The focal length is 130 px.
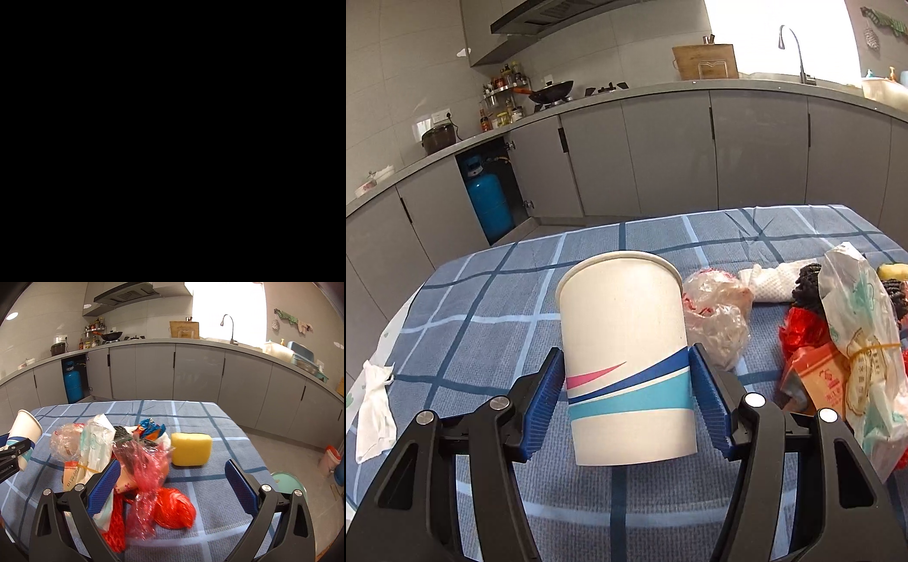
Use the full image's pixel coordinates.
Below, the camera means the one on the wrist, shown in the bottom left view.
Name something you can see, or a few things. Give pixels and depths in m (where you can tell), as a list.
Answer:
- yellow sponge (190, 449): 0.214 m
- pink clear bag (146, 465)
- cup (23, 430)
- red bag (174, 508): 0.123 m
- round green stool (288, 482)
- bucket (328, 460)

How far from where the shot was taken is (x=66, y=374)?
126.7cm

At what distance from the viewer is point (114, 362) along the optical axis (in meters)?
1.297

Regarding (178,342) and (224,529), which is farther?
(178,342)

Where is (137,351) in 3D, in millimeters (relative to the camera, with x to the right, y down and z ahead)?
(-351, -716, 1151)

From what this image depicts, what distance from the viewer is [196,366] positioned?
1047mm

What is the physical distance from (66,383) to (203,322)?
192.4cm

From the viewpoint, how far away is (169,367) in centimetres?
113.2

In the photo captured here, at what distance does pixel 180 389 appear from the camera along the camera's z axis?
120.1cm

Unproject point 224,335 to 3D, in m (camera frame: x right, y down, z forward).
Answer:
(0.605, -1.022, 1.200)

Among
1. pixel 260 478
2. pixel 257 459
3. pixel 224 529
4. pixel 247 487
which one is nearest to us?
pixel 247 487

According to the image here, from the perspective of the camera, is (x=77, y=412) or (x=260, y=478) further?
(x=77, y=412)

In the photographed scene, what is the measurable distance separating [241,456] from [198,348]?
0.992m

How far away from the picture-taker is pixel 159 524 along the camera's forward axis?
13.6 centimetres

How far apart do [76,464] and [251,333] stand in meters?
1.812

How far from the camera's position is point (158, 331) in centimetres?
146.2

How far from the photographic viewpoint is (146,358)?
1.158 m

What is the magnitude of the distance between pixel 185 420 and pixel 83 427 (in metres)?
0.259
